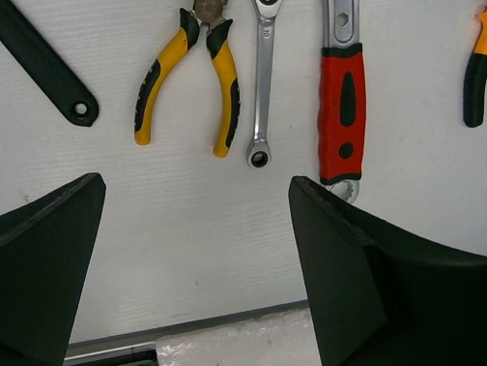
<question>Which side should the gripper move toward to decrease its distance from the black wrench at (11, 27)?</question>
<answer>Left.</answer>
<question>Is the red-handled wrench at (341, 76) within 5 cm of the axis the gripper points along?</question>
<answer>No.</answer>
